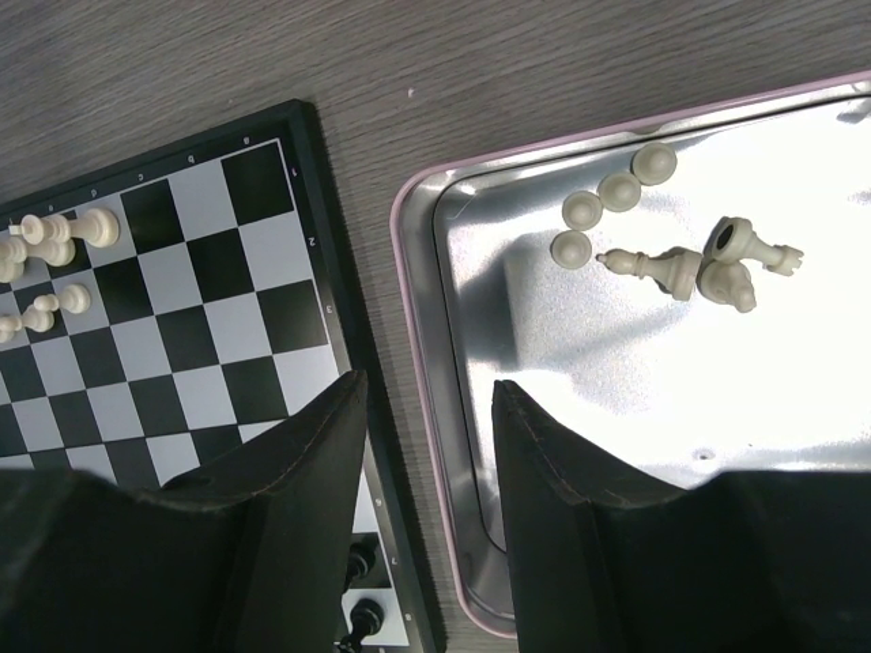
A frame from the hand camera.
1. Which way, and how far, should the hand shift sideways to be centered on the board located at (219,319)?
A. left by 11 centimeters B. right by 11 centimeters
A
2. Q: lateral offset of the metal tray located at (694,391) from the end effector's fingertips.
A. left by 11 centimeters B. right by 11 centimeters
B
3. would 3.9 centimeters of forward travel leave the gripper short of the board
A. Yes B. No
A
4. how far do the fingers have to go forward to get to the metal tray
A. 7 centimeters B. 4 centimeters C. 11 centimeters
B
